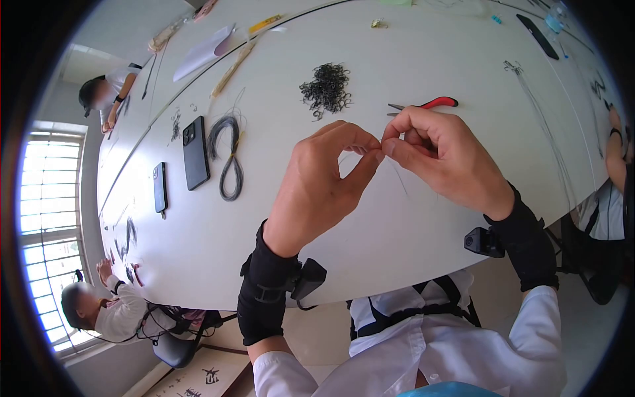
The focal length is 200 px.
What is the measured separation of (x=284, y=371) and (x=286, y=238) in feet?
0.620

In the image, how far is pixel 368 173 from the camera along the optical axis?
0.606ft

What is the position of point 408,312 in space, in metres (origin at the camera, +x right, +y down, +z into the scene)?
(0.167, 0.225, 0.375)

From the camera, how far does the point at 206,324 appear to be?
2.475ft

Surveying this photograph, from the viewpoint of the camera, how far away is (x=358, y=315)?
1.507ft

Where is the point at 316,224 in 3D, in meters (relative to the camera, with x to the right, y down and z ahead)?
(-0.012, 0.013, 0.171)

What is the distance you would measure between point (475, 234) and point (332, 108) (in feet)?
0.923

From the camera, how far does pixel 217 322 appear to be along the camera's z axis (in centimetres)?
80.8

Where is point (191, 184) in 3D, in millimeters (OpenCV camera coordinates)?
(-307, -54, 367)

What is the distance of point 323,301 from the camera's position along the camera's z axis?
0.321 meters

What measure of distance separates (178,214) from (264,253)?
39.9 cm

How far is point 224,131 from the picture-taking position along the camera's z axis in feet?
1.137

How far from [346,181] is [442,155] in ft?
0.296

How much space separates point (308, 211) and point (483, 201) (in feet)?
0.511

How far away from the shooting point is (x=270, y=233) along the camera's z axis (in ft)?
0.596

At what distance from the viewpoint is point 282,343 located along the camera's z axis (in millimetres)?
273

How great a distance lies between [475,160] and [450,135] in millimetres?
30

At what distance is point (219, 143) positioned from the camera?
1.171 feet
